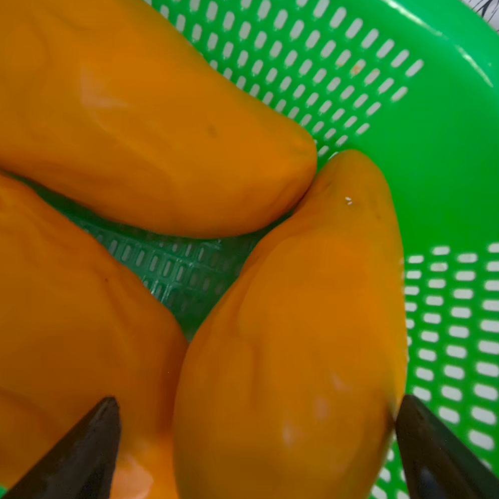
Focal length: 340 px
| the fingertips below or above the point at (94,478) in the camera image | above |
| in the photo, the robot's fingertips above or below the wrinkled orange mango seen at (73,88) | below |
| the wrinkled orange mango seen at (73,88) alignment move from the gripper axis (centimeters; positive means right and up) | [-5.8, 7.6] |
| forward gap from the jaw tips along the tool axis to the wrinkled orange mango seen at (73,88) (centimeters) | 4.9 |
